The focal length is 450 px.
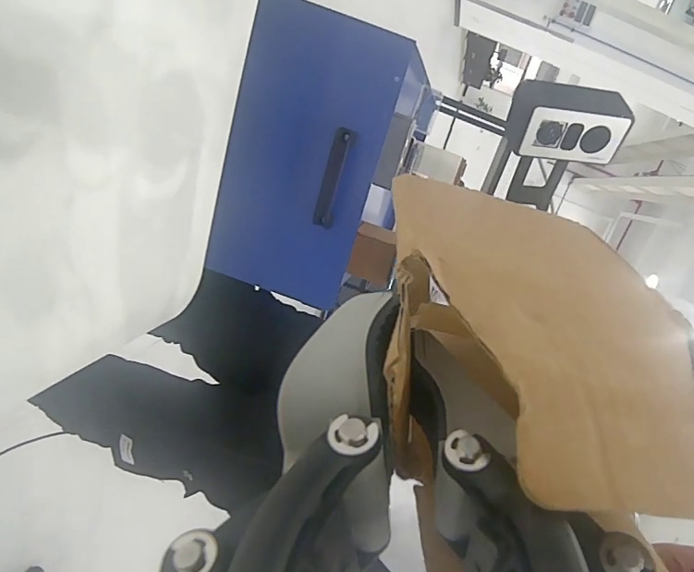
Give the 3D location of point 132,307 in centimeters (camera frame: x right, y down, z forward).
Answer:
(-21.4, 2.2, 47.3)

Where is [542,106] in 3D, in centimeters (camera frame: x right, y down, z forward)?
(10.7, -9.9, 24.1)

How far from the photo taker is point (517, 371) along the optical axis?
83 mm

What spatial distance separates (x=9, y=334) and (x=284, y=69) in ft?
1.51

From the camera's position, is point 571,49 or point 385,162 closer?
point 385,162

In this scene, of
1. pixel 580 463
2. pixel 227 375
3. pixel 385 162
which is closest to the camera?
pixel 580 463

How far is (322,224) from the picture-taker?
0.67 metres

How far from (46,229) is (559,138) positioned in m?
0.35

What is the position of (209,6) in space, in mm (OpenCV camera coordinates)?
(-119, -244, 425)

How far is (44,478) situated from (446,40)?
20.474 ft

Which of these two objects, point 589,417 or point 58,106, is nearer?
point 589,417

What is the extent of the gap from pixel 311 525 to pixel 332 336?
0.05 meters

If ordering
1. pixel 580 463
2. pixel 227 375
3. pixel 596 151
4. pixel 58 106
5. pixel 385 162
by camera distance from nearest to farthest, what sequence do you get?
pixel 580 463
pixel 596 151
pixel 58 106
pixel 385 162
pixel 227 375

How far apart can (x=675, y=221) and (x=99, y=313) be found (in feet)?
24.38

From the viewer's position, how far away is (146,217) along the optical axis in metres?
0.45

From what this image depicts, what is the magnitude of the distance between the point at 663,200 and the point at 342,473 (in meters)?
7.78

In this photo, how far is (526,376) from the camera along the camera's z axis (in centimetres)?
8.2

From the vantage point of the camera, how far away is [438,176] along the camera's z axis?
1133mm

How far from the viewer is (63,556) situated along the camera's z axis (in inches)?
69.23

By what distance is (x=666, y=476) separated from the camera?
2.82 inches

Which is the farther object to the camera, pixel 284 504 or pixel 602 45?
pixel 602 45

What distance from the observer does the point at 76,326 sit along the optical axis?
1.308 feet

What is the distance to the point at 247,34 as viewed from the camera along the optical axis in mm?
501
